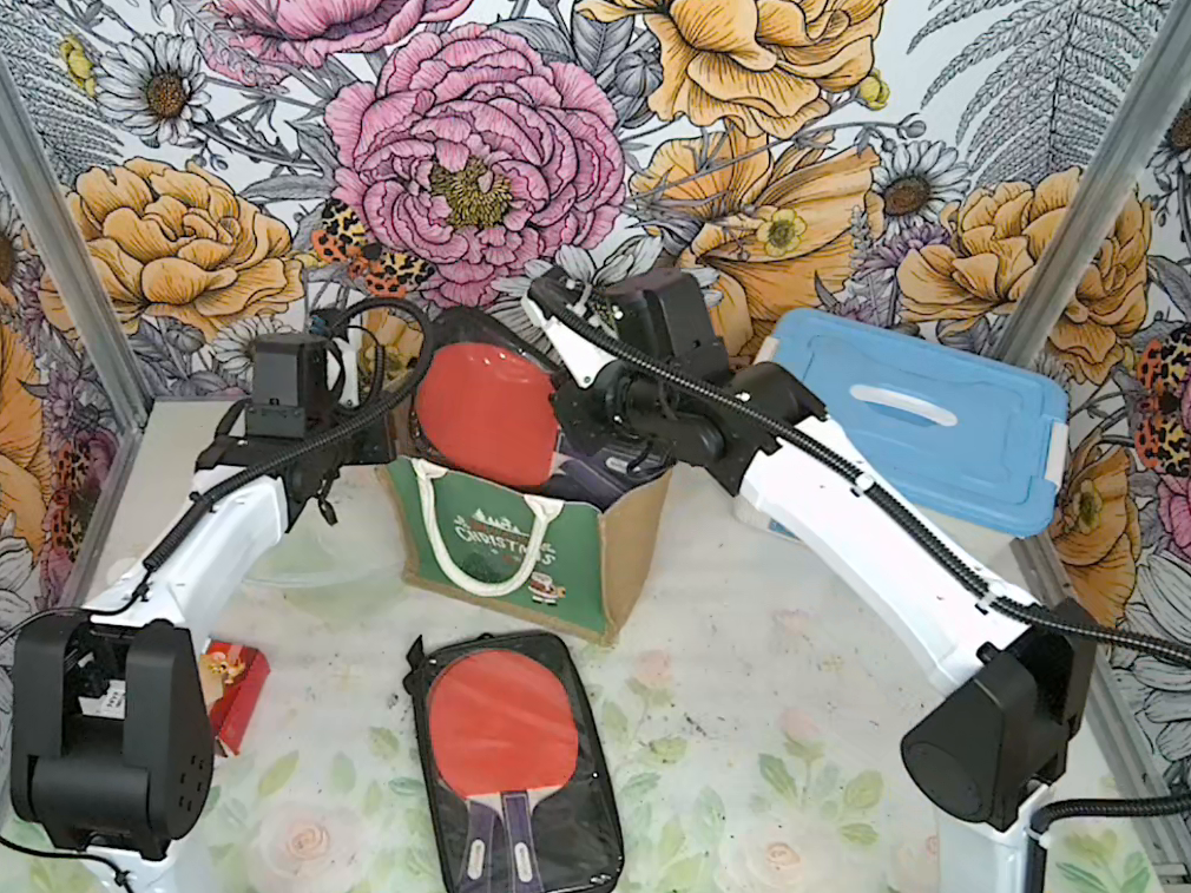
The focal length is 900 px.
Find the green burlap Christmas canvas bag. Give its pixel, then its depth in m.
(547, 559), 0.940 m
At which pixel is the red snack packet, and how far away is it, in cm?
(234, 676), 92.8 cm
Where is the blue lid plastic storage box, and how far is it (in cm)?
(985, 444), 95.0 cm
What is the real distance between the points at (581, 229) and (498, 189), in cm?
11.3
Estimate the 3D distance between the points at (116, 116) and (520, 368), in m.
0.542
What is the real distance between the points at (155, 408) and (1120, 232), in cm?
122.7
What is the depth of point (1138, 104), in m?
0.940
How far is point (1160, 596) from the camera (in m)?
0.951
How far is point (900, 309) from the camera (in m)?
1.174
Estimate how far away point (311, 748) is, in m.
0.921
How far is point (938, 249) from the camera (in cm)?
110.1
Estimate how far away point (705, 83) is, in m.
0.951
